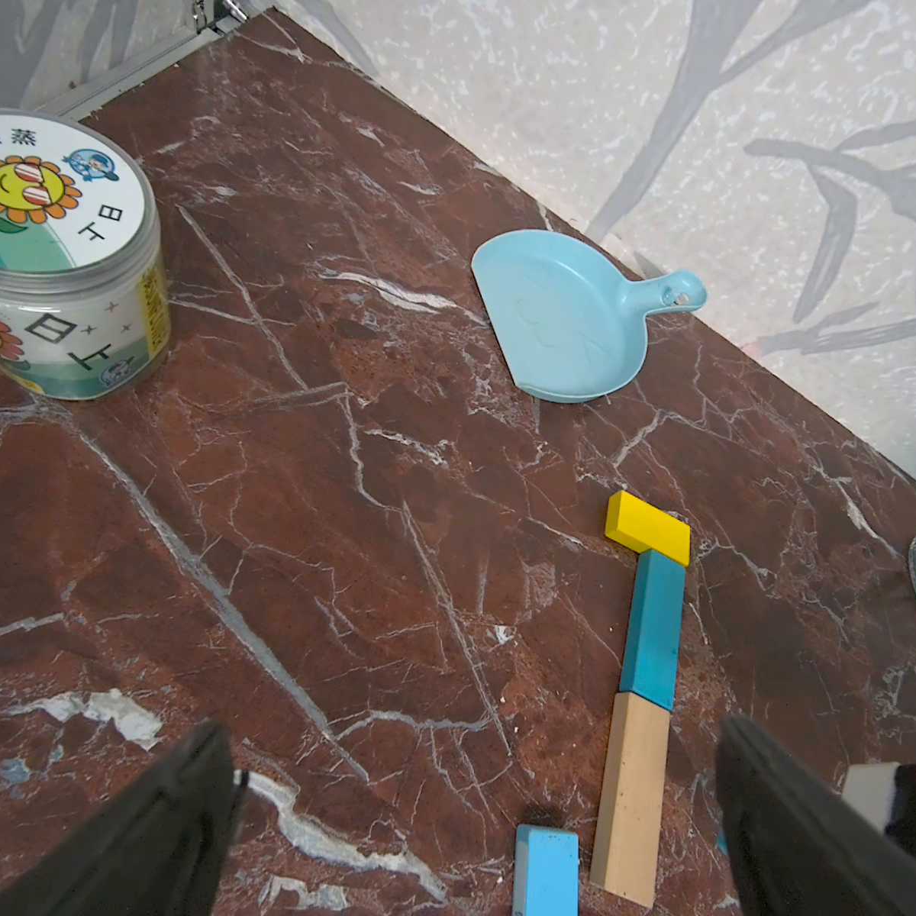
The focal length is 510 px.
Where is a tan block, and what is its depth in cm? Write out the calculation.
Location: (630, 812)
Edges: (601, 797), (661, 802)
Apparent span = √((661 − 601)² + (802 − 797)²) = 60 px
Physical span ≈ 3.4 cm
Distance = focal length × physical span ÷ apparent span = 510 × 3.4 ÷ 60 = 28.9 cm
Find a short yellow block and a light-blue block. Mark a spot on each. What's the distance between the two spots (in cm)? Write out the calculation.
Short yellow block: pixel (640, 526), depth ≈ 35.4 cm
Light-blue block: pixel (543, 847), depth ≈ 24.9 cm
Offset across the image ≈ 15.5 cm
Depth offset = 35.4 − 24.9 = 10.5 cm
Total distance = √(offset across the image² + depth offset²) = √(15.5² + 10.5²) = 18.7 cm
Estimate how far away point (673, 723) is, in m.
0.321
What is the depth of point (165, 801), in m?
0.076
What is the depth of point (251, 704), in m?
0.236
